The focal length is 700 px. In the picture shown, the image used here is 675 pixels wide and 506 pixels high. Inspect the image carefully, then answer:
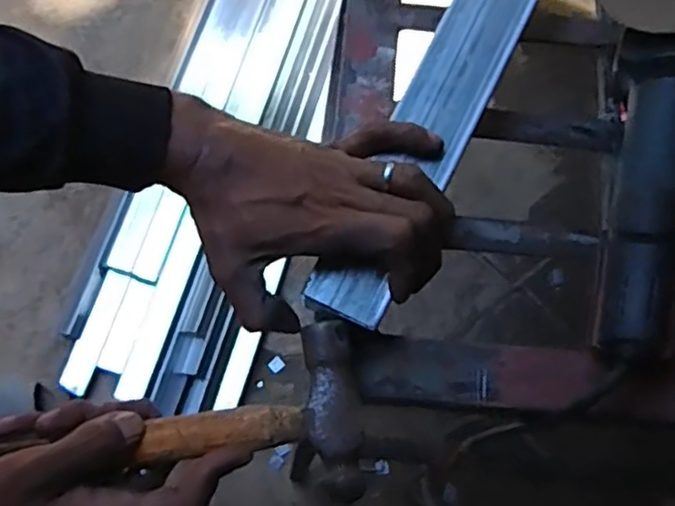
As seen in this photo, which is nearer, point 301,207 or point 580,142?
point 301,207

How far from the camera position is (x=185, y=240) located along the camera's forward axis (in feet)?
4.403

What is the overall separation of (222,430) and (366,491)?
91.8 cm

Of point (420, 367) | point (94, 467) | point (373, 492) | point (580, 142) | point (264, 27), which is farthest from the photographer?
point (264, 27)

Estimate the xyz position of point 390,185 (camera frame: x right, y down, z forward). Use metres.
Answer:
(0.030, -0.039, 0.403)

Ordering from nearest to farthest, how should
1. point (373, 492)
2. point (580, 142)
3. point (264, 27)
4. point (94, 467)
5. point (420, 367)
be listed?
point (94, 467)
point (420, 367)
point (580, 142)
point (373, 492)
point (264, 27)

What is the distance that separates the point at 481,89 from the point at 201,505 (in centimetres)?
29.5

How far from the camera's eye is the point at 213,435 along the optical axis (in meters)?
0.396

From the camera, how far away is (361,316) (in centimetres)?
40.8

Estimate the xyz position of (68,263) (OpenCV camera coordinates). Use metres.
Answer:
(-0.537, 0.021, 1.390)

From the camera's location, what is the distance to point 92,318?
4.340 feet

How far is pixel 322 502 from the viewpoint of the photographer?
1245 mm

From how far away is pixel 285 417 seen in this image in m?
0.399

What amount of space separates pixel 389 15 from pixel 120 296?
0.974 meters

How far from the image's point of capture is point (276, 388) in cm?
131.5

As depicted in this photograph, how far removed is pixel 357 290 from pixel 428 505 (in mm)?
925

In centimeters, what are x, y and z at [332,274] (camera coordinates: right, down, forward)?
(-0.3, 1.3, 41.8)

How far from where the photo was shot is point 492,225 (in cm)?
45.7

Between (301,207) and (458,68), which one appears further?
(458,68)

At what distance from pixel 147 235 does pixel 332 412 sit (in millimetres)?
1031

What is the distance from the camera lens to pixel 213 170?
39.4cm

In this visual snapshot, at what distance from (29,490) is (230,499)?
3.114ft

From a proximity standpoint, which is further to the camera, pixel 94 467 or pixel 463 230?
pixel 463 230
